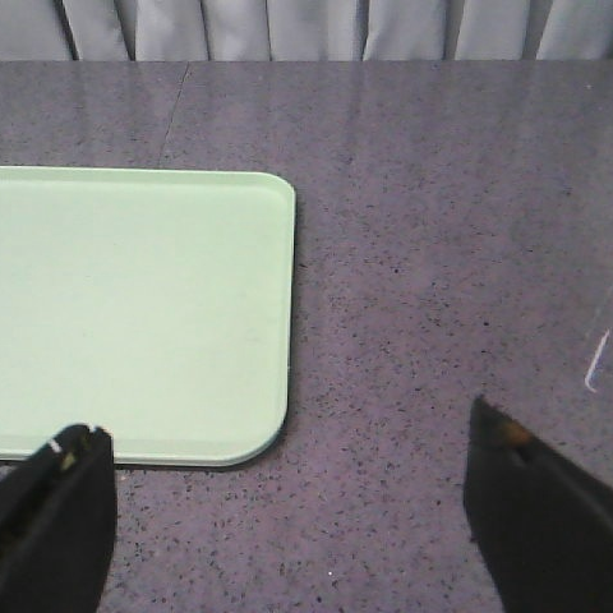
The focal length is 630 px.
How far does the hand need to go straight ahead to be even with the tray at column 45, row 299? (Unit: metres) No need to be exact. Tell me briefly.
Approx. 0.28 metres.

What's the left-right separation from the fingertips to the tray? (Unit: metres) No need to be exact. Tell me briefly.
Roughly 0.15 metres to the left for the tray.

